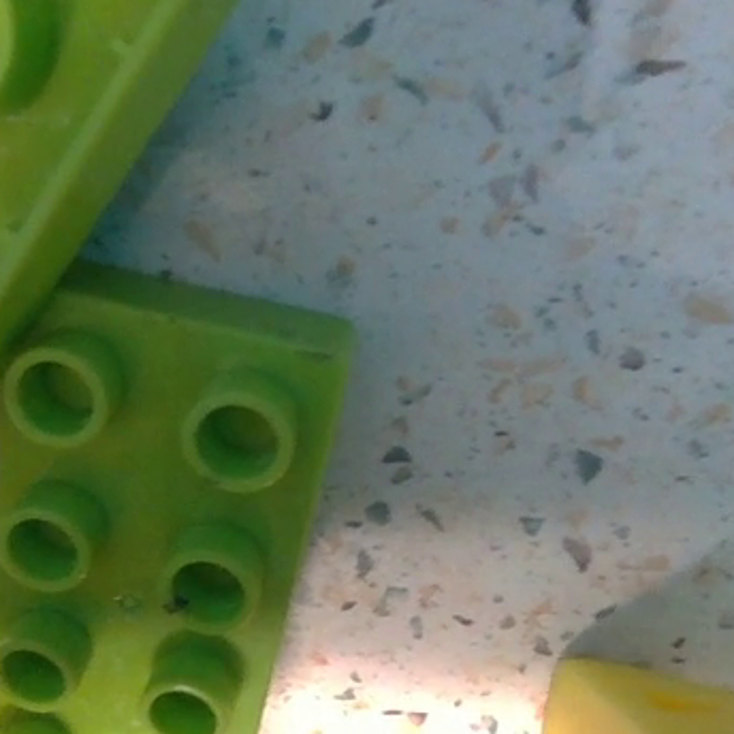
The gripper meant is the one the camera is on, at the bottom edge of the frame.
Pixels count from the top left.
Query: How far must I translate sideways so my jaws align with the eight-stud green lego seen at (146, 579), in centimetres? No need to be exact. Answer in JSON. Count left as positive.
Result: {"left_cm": 1}
